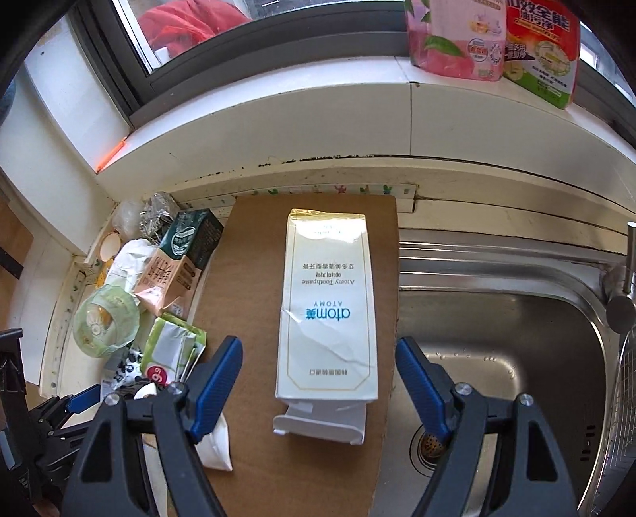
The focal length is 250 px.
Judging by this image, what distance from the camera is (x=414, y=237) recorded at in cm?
19.8

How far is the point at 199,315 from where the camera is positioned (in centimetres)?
19.1

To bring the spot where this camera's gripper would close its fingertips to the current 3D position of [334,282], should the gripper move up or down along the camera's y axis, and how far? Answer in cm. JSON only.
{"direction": "up", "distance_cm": 3.1}

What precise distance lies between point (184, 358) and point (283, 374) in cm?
10.5

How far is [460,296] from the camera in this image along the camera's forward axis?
18.9 centimetres

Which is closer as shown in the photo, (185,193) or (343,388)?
(343,388)

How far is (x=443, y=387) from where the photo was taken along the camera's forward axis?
0.073 meters

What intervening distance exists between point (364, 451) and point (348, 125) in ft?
0.799

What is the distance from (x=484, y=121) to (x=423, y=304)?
0.177m

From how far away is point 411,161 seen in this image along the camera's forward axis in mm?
190

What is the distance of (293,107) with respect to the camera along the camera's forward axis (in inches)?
6.58

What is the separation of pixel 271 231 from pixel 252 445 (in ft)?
0.587

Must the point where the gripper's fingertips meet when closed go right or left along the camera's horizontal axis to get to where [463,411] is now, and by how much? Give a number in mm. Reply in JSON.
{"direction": "right", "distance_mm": 46}

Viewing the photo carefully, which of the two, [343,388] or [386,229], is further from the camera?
[386,229]

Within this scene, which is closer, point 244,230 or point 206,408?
point 206,408

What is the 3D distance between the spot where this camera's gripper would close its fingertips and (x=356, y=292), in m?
0.032

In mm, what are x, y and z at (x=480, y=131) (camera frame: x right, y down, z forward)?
(137, -120, 147)

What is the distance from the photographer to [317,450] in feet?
0.420

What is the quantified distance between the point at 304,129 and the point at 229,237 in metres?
0.123

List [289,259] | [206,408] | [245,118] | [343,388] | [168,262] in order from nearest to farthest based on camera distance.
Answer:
[206,408] < [343,388] < [289,259] < [245,118] < [168,262]

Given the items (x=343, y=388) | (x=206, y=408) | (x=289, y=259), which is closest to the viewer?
(x=206, y=408)

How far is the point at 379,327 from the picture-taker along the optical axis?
0.161m

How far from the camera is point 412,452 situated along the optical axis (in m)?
0.271

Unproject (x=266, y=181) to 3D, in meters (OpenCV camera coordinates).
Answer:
(-0.053, -0.092, 0.231)

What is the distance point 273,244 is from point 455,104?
19.8 centimetres

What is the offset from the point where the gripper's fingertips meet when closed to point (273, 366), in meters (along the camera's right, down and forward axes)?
(-0.033, 0.030, 0.031)

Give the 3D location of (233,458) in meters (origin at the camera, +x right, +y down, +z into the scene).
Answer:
(-0.062, 0.134, 0.130)
